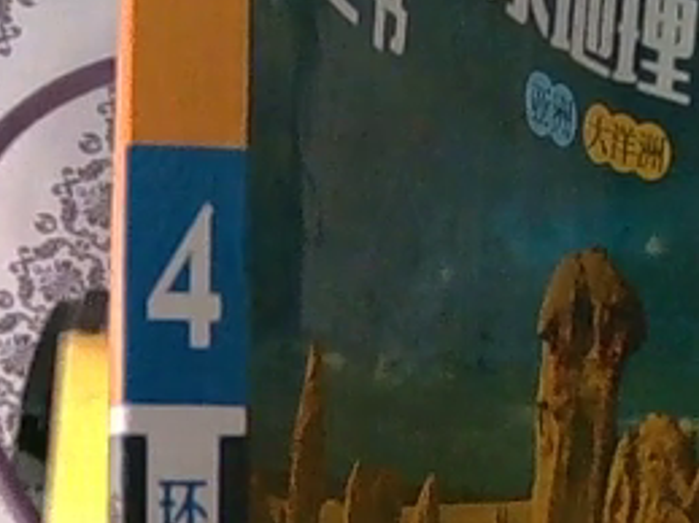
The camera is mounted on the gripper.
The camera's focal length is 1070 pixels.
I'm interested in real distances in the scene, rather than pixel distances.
The distance from the point at (74, 49) to the point at (63, 252) is 13 centimeters.
From the look of it, the point at (74, 49) is 67 centimeters from the camera.
The point at (106, 1) appears at a camera distance of 67 centimeters.
